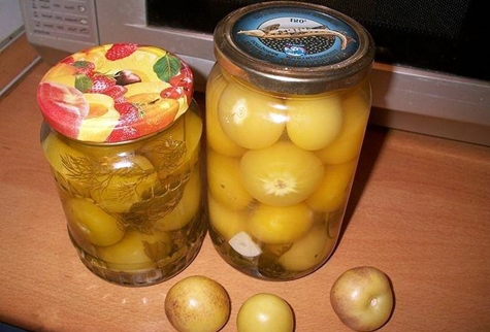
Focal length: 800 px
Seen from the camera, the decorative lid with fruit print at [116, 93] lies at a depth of 17.0 inches.
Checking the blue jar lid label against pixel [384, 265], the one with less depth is the blue jar lid label.
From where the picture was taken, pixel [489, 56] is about 19.4 inches away.
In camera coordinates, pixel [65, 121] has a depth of 16.3 inches.
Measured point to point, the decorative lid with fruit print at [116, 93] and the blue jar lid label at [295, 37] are 4.0 inches apart.
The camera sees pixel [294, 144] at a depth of 17.0 inches.
